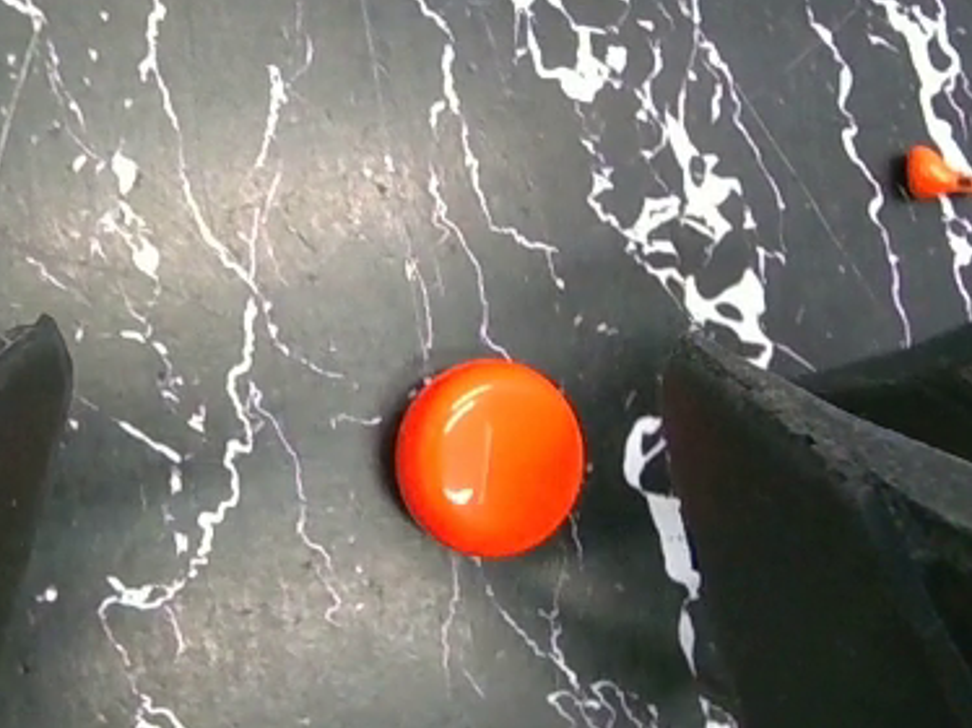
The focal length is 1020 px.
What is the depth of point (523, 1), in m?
0.29
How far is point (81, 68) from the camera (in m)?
0.25
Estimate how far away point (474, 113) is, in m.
0.28
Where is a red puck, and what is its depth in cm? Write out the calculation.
Pixel: (489, 456)
Edges: (491, 360), (491, 557)
Apparent span = 557 - 360 = 197 px
Physical span ≈ 4.8 cm
Distance = focal length · physical span / apparent span = 1020 · 4.8 / 197 = 24.9 cm
